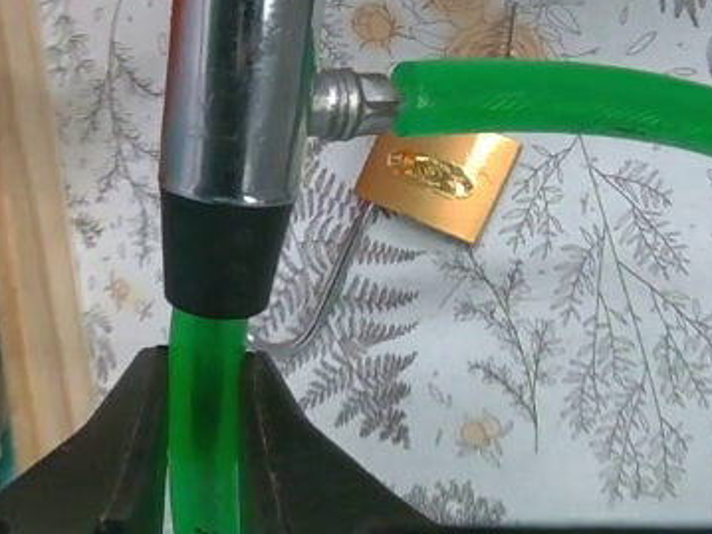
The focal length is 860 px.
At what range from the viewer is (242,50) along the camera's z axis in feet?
0.371

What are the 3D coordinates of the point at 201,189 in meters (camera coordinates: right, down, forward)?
(-0.022, -0.011, 0.120)

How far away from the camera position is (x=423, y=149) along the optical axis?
14.18 inches

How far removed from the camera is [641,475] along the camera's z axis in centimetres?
35.1

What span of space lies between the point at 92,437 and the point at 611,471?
29.3 centimetres

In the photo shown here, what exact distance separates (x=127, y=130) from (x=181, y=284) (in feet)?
1.006

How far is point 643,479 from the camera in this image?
1.150 ft

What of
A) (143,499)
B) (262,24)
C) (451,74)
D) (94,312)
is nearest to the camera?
(143,499)

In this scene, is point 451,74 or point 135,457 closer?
point 135,457

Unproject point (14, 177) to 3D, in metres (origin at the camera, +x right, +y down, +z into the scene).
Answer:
(-0.160, -0.042, 0.380)

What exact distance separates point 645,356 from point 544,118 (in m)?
0.227

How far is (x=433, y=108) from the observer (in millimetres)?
138

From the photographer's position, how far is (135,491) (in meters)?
0.084

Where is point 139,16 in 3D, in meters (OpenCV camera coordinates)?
(-0.109, -0.125, 0.414)

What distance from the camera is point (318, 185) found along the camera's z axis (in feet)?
1.273

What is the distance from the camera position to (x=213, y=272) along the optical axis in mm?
125

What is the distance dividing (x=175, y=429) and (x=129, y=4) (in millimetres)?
334

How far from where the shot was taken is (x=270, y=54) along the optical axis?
114mm

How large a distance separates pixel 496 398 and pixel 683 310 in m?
0.078

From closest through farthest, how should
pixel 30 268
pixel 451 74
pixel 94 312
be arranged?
pixel 451 74 → pixel 30 268 → pixel 94 312

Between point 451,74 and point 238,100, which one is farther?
point 451,74

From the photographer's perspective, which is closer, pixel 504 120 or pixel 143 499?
pixel 143 499

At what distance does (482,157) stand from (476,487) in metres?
0.135
